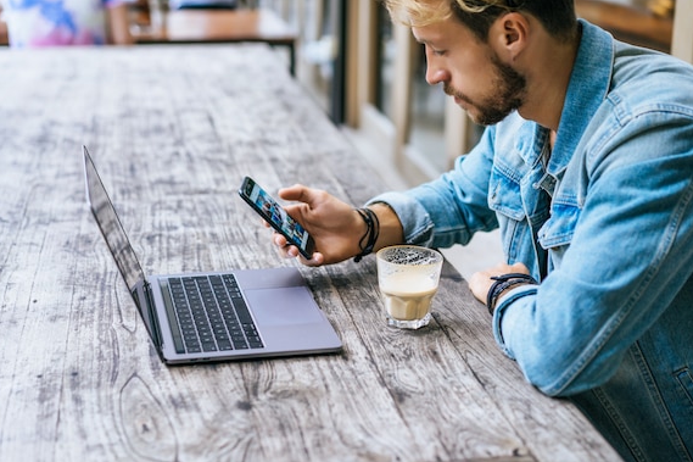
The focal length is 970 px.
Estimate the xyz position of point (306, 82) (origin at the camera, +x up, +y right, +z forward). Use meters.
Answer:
(1.08, -0.29, 7.09)

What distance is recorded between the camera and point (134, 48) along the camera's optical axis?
12.2 ft

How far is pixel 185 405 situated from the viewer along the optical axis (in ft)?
3.77

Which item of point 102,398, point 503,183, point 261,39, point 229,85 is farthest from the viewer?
point 261,39

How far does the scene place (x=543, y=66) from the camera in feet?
4.51

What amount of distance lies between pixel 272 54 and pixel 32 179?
64.4 inches

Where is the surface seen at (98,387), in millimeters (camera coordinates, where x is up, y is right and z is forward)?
(-193, -307, 1196)

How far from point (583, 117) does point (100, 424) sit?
766mm

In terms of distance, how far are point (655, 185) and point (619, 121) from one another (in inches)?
4.8

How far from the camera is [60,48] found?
363cm

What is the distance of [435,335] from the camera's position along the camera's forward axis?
136 centimetres

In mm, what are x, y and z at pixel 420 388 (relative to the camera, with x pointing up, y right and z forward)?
(-194, 92, 1200)

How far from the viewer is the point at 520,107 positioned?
1.42m

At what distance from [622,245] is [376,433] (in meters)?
0.37

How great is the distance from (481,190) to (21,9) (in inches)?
102

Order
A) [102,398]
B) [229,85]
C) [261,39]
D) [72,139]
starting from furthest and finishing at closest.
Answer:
[261,39] > [229,85] > [72,139] > [102,398]

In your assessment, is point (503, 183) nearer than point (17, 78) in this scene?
Yes

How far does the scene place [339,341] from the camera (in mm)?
1313

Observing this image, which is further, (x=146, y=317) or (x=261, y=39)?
(x=261, y=39)

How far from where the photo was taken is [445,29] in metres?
1.33

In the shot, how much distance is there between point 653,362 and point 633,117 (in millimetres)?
361

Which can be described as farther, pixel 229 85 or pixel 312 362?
pixel 229 85

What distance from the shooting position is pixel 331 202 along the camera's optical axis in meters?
1.64
